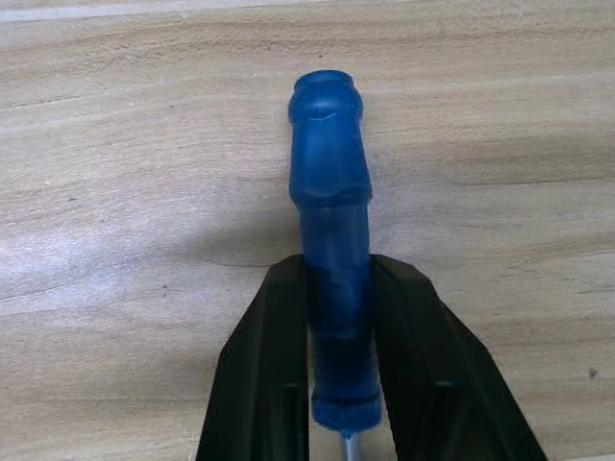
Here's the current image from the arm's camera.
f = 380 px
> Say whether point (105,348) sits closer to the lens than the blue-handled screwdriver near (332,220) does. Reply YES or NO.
NO
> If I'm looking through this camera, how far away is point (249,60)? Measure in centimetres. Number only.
11.2
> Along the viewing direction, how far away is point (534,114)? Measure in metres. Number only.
0.116
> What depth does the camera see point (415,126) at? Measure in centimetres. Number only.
11.4
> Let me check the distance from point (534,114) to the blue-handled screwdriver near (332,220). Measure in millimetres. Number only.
79
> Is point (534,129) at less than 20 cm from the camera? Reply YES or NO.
YES
